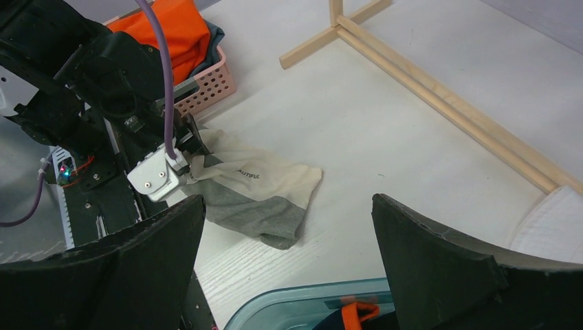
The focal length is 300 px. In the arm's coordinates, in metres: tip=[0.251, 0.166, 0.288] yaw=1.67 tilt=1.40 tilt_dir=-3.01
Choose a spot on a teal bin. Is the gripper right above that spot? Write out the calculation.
Teal bin: pixel (290, 309)
Where the gripper would land: (322, 280)
Offset right in the picture ~ -0.034 m
Offset up in the picture ~ -0.037 m
Picture right, in the arm's axes = (cos(yaw), sin(yaw)) = (cos(1.67), sin(1.67)) = (-0.099, 0.995)
Picture up, in the arm's axes = (-sin(yaw), cos(yaw)) = (-0.995, -0.099)
Move = offset right * picture right + offset up * picture up = -0.034 * (-0.099, 0.995) + (-0.037) * (-0.995, -0.099) = (0.040, -0.030) m
New position = tip + move = (0.251, 0.166) + (0.040, -0.030) = (0.291, 0.136) m
Length of the move = sqrt(0.040**2 + (-0.030)**2) = 0.050 m
Lined up (within 0.02 m)? 0.050 >= 0.02, so no
